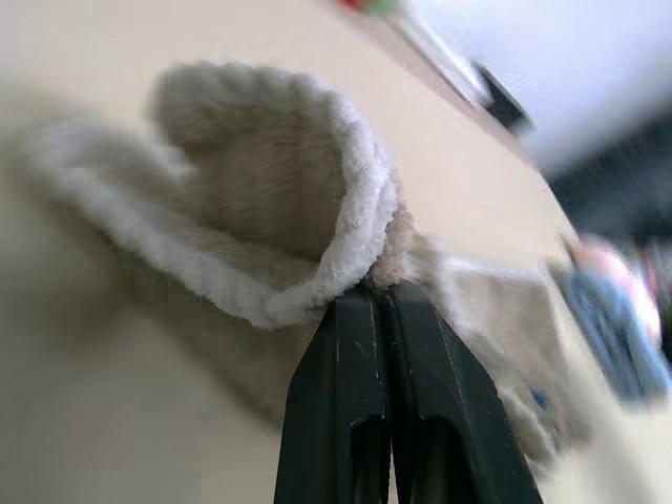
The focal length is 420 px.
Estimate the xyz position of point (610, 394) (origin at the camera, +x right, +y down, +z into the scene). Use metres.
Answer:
(0.272, 0.141, 0.407)

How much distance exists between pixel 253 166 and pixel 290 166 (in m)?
0.011

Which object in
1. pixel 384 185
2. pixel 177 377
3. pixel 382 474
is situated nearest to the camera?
pixel 382 474

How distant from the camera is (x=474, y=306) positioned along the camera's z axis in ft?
0.760

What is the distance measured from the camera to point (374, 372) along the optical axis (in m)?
0.063

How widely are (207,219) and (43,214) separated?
4.1 cm

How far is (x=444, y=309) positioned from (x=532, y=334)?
108mm

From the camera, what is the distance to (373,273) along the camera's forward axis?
0.084m

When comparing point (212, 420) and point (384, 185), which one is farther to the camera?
point (212, 420)

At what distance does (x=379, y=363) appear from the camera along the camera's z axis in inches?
2.59

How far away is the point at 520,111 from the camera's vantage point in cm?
75.9

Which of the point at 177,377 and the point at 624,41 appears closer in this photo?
the point at 177,377

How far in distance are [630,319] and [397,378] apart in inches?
19.14

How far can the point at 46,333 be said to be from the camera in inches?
3.77

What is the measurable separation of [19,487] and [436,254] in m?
0.196

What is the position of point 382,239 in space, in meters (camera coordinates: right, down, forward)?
(0.009, -0.003, 0.083)

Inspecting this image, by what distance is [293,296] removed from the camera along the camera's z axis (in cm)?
8.2

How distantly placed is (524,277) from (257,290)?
0.241 meters

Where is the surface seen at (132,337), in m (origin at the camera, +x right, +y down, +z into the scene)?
(-0.053, 0.022, 0.106)

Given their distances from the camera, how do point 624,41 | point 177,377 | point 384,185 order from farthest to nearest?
point 624,41
point 177,377
point 384,185

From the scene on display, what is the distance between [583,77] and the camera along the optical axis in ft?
2.865

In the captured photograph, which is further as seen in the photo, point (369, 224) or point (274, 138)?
point (274, 138)

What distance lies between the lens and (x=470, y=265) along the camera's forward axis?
25.1 centimetres
